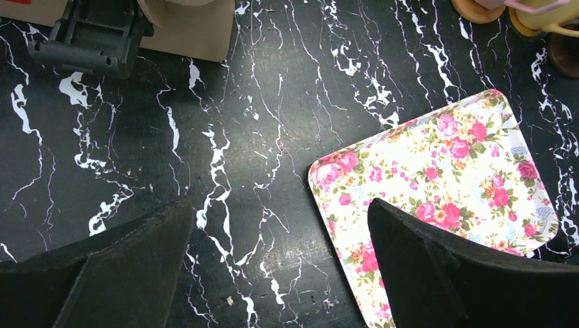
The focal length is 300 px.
* **the floral tray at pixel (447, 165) depth (from camera):** 37.9 centimetres
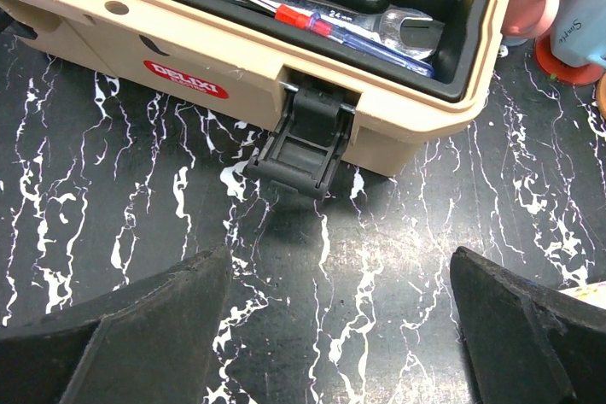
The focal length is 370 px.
* **the blue cup at pixel (597, 25) depth (from camera):** 36.2 centimetres
